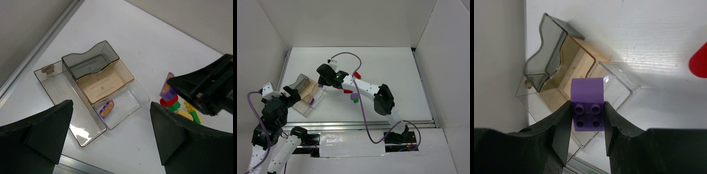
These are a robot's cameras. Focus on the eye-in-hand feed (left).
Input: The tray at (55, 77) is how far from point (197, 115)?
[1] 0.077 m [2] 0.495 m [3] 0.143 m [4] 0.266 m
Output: [2]
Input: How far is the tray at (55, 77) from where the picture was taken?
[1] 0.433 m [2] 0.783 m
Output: [1]
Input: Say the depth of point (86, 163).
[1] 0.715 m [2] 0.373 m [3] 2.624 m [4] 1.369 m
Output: [2]
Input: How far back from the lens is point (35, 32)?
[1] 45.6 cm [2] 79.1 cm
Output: [1]
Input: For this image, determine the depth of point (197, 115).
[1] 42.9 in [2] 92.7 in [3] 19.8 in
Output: [3]
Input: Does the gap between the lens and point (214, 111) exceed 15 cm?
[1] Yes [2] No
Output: [1]
